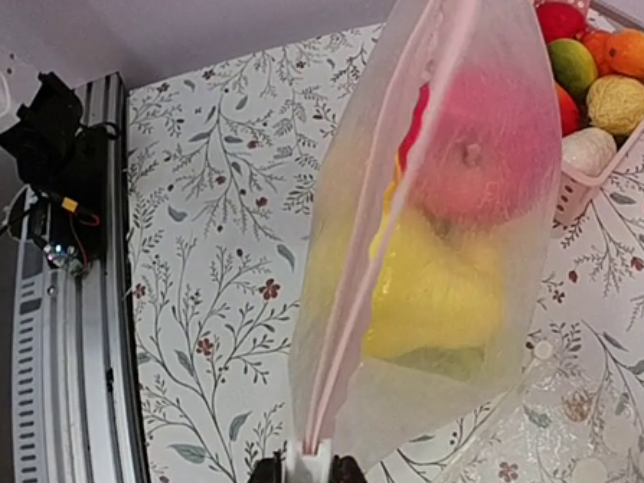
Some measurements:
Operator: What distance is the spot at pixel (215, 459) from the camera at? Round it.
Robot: Looks like 36cm.
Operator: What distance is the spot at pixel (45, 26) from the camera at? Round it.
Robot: Looks like 54cm.
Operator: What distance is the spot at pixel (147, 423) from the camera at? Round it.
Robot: Looks like 38cm.
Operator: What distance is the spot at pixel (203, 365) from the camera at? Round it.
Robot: Looks like 40cm.
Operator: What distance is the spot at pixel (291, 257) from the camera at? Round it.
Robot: Looks like 45cm.
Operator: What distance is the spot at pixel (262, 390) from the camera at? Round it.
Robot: Looks like 39cm.
